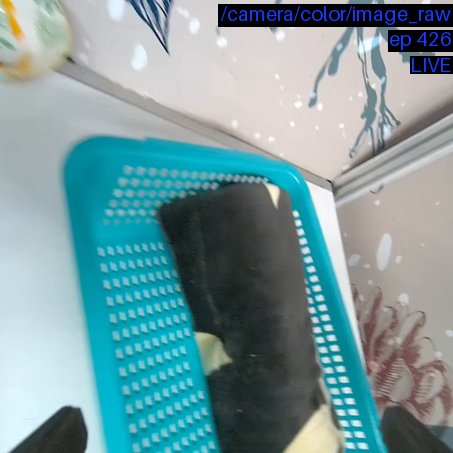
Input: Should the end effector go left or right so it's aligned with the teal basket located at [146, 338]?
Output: left
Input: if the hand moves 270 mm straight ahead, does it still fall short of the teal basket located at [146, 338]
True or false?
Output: false
